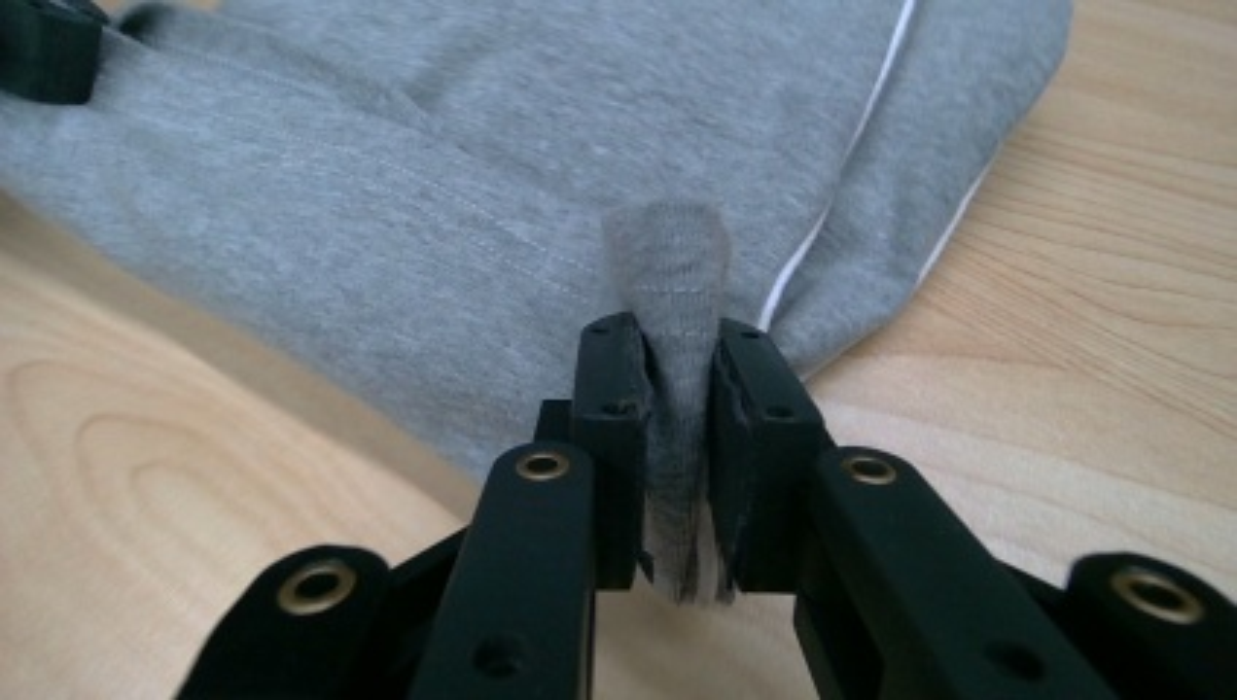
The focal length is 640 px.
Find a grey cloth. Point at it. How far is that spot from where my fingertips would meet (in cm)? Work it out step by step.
Where the fingertips would meet: pixel (667, 386), depth ≈ 11.2 cm
Grey cloth: pixel (348, 167), depth ≈ 15.3 cm
Ahead = object depth - fingertip depth = 15.3 - 11.2 = 4.1 cm
Right of the fingertips ≈ -7.4 cm
Down from the fingertips ≈ -5.1 cm
Total distance = √(ahead² + right² + down²) = √(4.1² + (-7.4)² + (-5.1)²) = 9.9 cm
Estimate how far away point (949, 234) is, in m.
0.16
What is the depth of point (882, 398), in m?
0.14
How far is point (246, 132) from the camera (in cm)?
16.3
